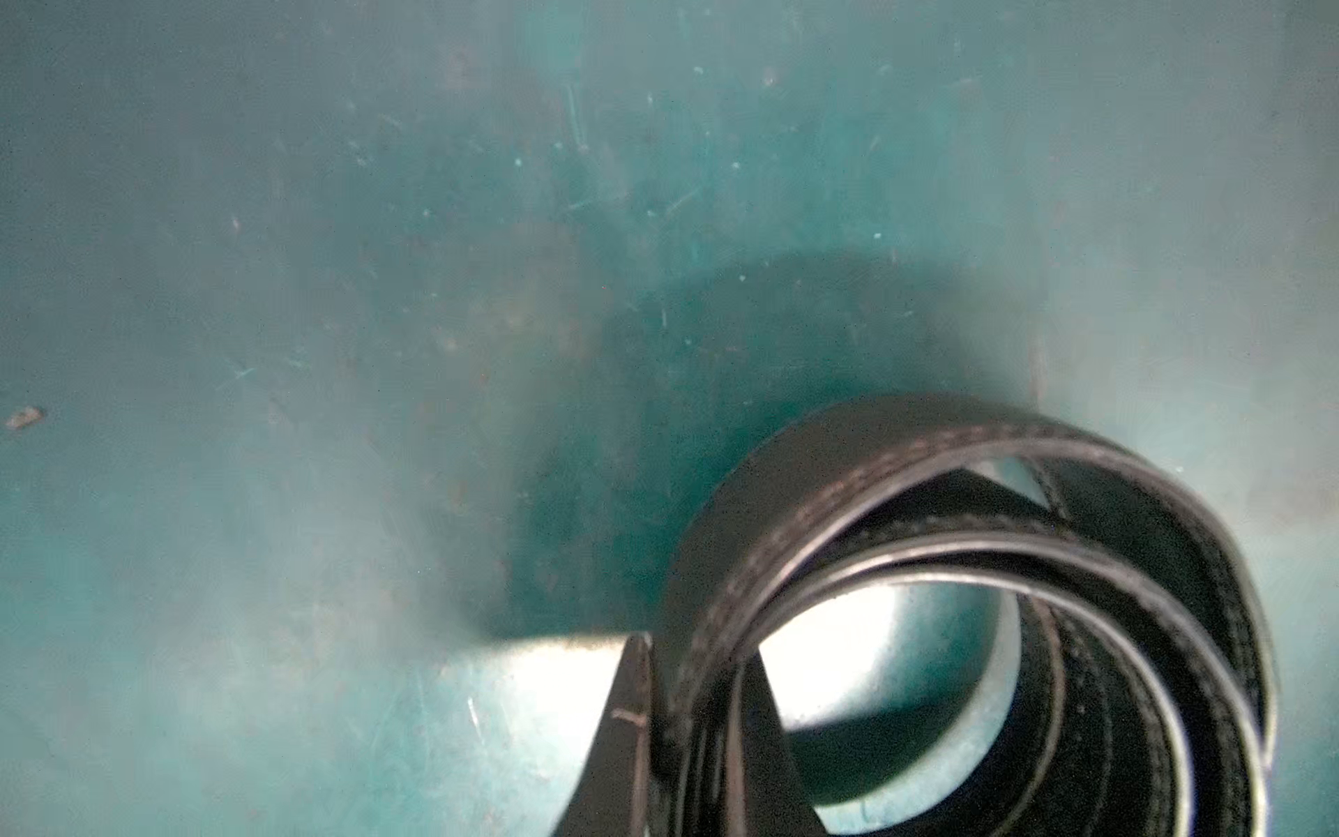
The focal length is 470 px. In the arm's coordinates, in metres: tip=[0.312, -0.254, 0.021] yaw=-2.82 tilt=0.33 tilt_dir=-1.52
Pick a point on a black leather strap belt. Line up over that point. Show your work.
Black leather strap belt: at (1132, 745)
Going straight down, the gripper lands at: (665, 674)
Offset right in the picture ≈ 0.096 m
Offset up in the picture ≈ -0.016 m
Picture right, in the arm's axes = (cos(yaw), sin(yaw)) = (cos(-2.82), sin(-2.82)) = (-0.949, -0.316)
Picture up, in the arm's axes = (-sin(yaw), cos(yaw)) = (0.316, -0.949)
Move = offset right × picture right + offset up × picture up = 0.096 × (-0.949, -0.316) + (-0.016) × (0.316, -0.949) = (-0.096, -0.015) m
New position = tip + move = (0.312, -0.254) + (-0.096, -0.015) = (0.216, -0.269) m
Distance to move = √((-0.096)² + (-0.015)²) = 0.097 m
Already lined up (within 0.02 m)? 0.097 ≥ 0.02, so no
